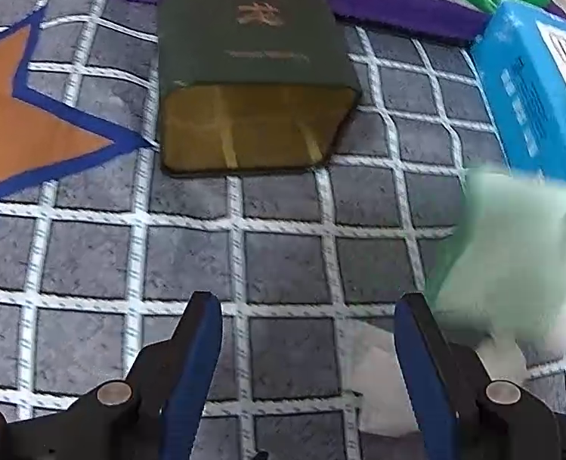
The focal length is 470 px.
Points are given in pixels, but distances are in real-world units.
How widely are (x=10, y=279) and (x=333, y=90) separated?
0.491 ft

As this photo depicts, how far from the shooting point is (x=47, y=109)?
0.653ft

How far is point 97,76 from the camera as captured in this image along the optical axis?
0.213 metres

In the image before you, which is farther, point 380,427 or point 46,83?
point 46,83

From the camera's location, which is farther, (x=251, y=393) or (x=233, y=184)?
(x=233, y=184)

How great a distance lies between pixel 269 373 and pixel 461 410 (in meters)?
0.111

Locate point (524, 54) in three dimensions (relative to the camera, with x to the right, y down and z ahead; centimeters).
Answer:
(14.6, -10.4, 23.9)

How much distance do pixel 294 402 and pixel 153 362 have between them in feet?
0.312

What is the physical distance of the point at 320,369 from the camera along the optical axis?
182 millimetres

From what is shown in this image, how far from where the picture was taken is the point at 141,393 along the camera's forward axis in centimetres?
8.3

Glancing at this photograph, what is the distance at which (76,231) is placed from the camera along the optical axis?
0.181 meters

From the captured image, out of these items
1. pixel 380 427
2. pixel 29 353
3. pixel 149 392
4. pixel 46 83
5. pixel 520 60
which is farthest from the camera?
pixel 520 60

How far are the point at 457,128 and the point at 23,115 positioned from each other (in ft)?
0.794

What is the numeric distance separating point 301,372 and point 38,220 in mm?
126

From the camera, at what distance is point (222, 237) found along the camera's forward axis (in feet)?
0.646

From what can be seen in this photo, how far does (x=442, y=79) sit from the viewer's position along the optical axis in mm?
280

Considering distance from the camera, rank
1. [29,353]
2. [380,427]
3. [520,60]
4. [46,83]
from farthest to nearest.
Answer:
[520,60], [46,83], [380,427], [29,353]

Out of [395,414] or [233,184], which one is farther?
[233,184]

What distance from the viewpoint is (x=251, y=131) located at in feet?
0.611

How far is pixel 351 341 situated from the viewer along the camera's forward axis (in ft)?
0.624

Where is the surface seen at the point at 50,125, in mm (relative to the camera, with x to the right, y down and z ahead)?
(-111, -47, 196)

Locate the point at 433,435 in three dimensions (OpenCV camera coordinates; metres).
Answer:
(0.028, 0.040, 0.080)

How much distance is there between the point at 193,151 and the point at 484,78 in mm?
211
